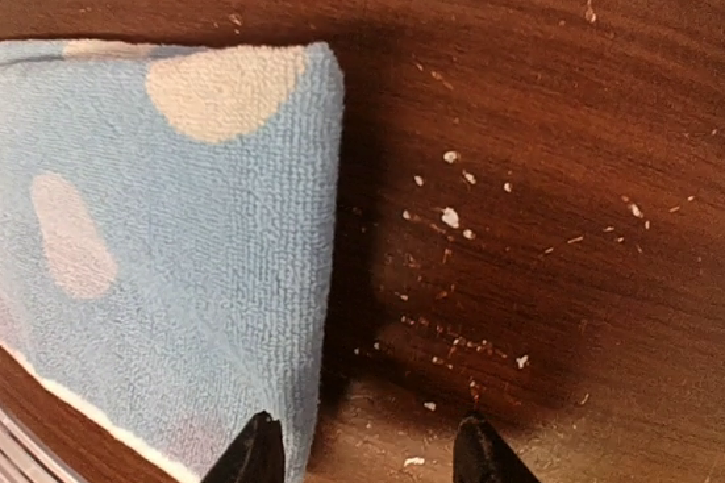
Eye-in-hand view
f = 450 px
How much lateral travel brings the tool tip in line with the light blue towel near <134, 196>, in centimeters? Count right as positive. -7.2
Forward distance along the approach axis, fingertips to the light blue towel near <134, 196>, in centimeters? 5.4
